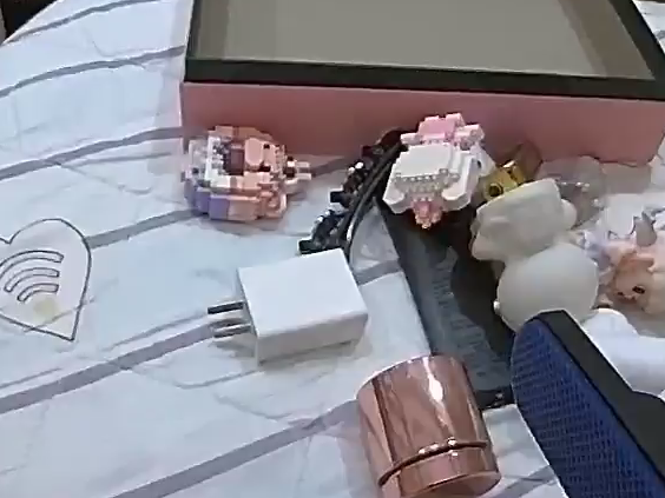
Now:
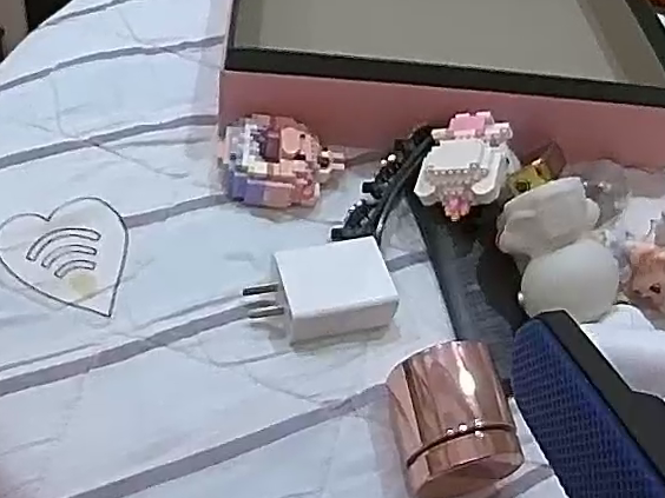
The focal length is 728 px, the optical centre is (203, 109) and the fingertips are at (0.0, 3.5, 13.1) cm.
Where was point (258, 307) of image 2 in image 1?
[223, 326]
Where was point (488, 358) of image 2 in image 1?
[462, 371]
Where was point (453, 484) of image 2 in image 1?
out of view
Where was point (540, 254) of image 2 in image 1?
[516, 260]
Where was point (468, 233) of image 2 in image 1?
[442, 240]
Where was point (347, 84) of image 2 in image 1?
[312, 91]
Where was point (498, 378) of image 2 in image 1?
[473, 391]
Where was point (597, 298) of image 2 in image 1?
[577, 302]
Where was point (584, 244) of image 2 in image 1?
[561, 247]
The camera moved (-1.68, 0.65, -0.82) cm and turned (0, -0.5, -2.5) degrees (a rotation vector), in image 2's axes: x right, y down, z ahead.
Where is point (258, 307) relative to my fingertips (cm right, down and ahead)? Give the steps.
Match in image 1: (223, 326)
Lens distortion: small
With the camera's turn undone = (223, 326) rotated by (0, 0.5, 2.5) degrees = (220, 327)
Shift in x = 220 - 258 = -38 px
Pixels from centre = 220 - 203 = 17 px
Depth = (focal length * move right - pixels from centre * move ahead) / shift = (728 * (-1.68) - 17 * (-0.82)) / (-38) = (-1223.04 - (-13.94)) / (-38) = -1209.1 / (-38) = 31.8 cm
Right of the camera ~ 2.4 cm
Down from the camera ~ 8.9 cm
From the fingertips = (right, down, depth) - fingertips = (2.4, 8.9, 31.8) - (0.0, 3.5, 13.1) = (2.4, 5.4, 18.7) cm
Between the fingers? no
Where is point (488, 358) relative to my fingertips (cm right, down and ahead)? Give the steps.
Match in image 1: (462, 371)
Lens distortion: too large to triangulate
Depth by eye ~ 26.9 cm
Right of the camera ~ 11.6 cm
Down from the camera ~ 10.2 cm
From the fingertips = (right, down, depth) - fingertips = (11.6, 10.2, 26.9) - (0.0, 3.5, 13.1) = (11.6, 6.7, 13.8) cm
Between the fingers? no
